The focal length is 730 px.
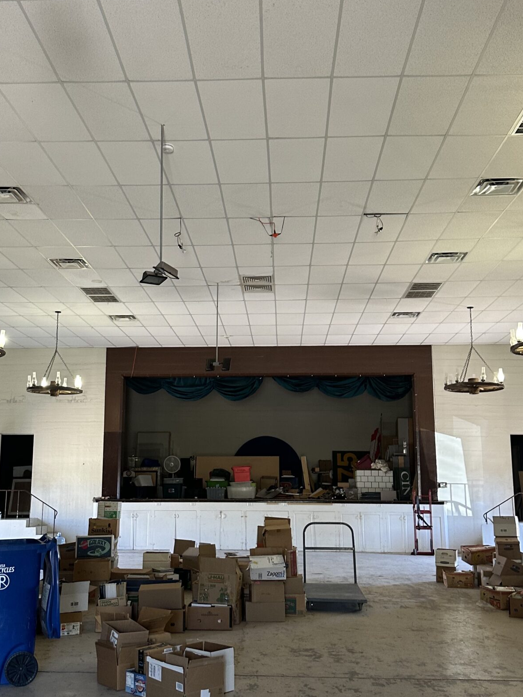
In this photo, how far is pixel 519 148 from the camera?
636 cm

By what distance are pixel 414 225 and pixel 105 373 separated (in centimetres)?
946

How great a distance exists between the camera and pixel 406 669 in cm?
594

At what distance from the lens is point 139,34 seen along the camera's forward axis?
15.2 ft

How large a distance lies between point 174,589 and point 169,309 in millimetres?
5926

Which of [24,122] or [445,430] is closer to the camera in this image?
[24,122]

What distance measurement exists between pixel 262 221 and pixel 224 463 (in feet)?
35.4

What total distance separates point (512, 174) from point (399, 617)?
482 centimetres

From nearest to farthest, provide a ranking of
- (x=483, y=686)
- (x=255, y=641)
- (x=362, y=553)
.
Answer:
1. (x=483, y=686)
2. (x=255, y=641)
3. (x=362, y=553)

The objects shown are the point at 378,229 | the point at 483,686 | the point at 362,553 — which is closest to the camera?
the point at 483,686

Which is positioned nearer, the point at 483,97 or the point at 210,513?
the point at 483,97

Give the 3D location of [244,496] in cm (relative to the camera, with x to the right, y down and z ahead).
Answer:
(-40, 327, 1609)

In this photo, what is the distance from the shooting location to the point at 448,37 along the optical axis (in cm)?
475

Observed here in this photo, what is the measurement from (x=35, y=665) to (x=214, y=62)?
4.52m

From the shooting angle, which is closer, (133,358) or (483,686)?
(483,686)

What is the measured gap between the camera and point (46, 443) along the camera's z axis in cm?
1580

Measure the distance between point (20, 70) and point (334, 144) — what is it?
8.50 feet

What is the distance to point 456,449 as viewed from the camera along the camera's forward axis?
15542 millimetres

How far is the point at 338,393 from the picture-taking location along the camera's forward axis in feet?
57.1

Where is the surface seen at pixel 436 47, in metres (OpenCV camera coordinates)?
(1.15, -1.98, 4.85)

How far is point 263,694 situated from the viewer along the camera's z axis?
5.17m

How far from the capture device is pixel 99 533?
35.3ft

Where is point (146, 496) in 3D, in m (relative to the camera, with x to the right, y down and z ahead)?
(-2.66, 3.41, 16.61)
